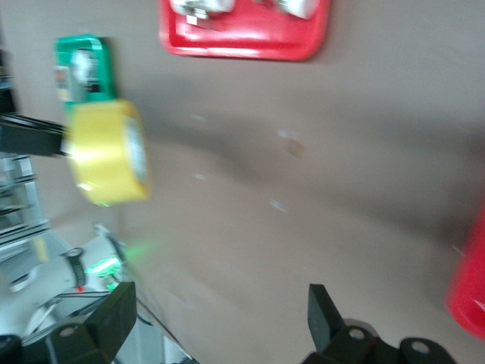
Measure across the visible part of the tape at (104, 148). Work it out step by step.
Actual size ≈ 12.9 cm
Edges: (99, 102), (113, 203)
Apparent size = √((113 − 99)² + (203 − 102)²) = 102 px
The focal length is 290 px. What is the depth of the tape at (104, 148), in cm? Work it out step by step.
Distance = focal length × actual size / apparent size = 290 × 12.9 / 102 = 36.7 cm
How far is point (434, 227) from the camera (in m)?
0.379
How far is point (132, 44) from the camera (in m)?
0.680
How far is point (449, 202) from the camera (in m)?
0.362
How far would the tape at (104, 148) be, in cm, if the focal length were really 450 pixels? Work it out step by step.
Distance = focal length × actual size / apparent size = 450 × 12.9 / 102 = 56.9 cm
